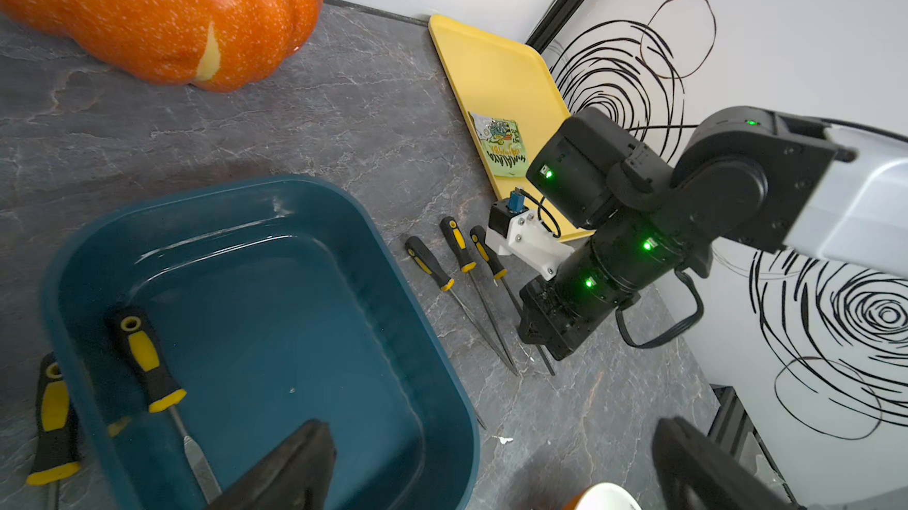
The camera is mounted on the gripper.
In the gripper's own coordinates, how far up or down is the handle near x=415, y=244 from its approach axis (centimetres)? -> down: 7 centimetres
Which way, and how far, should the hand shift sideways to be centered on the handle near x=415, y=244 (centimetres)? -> left: 8 centimetres
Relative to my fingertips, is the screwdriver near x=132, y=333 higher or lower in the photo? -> higher
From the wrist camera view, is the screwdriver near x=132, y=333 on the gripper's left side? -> yep
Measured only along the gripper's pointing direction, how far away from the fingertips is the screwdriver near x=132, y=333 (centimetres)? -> 9 centimetres
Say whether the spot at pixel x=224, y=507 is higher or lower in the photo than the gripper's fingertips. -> lower
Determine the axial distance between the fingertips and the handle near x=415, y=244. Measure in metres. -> 0.24 metres
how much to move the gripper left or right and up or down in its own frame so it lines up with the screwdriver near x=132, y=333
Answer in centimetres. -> left: 21 centimetres, down: 5 centimetres
